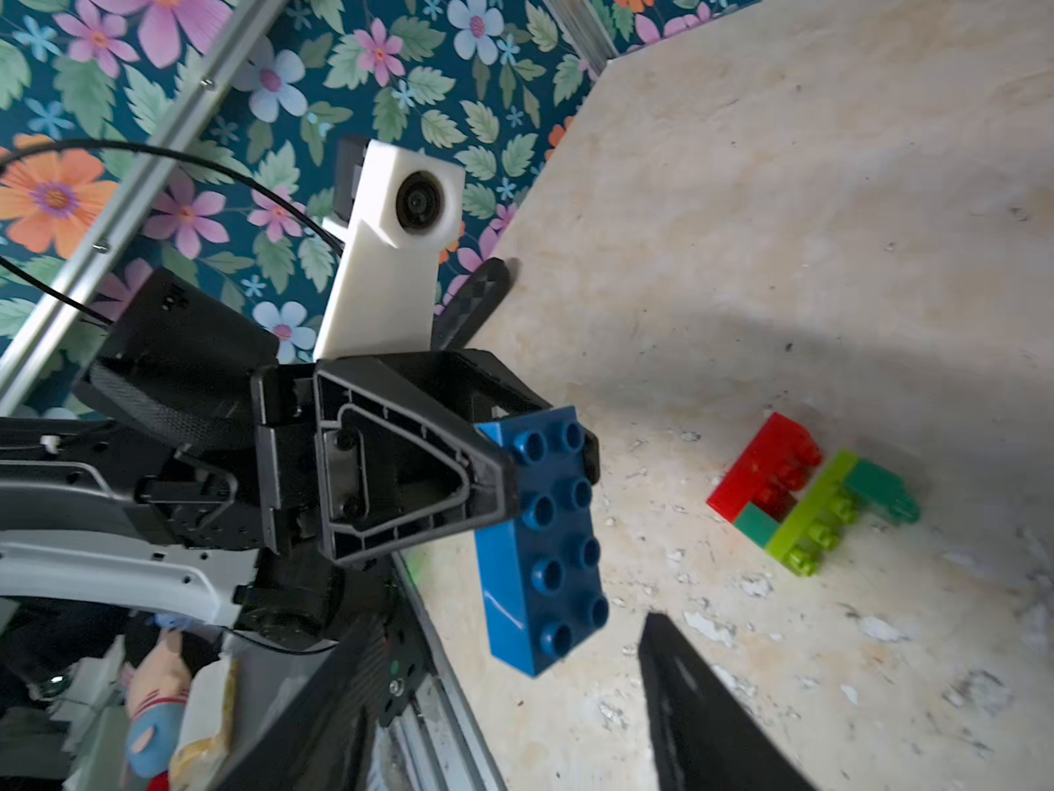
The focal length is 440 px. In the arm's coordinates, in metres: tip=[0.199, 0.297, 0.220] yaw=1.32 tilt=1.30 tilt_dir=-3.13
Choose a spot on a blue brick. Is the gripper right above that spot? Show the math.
Blue brick: pixel (546, 605)
Where the gripper would land: (577, 662)
Offset right in the picture ≈ -0.001 m
Offset up in the picture ≈ 0.011 m
Picture right, in the arm's axes = (cos(yaw), sin(yaw)) = (cos(1.32), sin(1.32)) = (0.248, 0.969)
Picture up, in the arm's axes = (-sin(yaw), cos(yaw)) = (-0.969, 0.248)
Move = offset right · picture right + offset up · picture up = -0.001 · (0.248, 0.969) + 0.011 · (-0.969, 0.248) = (-0.011, 0.002) m
Target = tip + move = (0.199, 0.297) + (-0.011, 0.002) = (0.188, 0.299) m
Distance to move = √((-0.011)² + 0.002²) = 0.011 m
Lined up (within 0.02 m)? 0.011 < 0.02, so yes
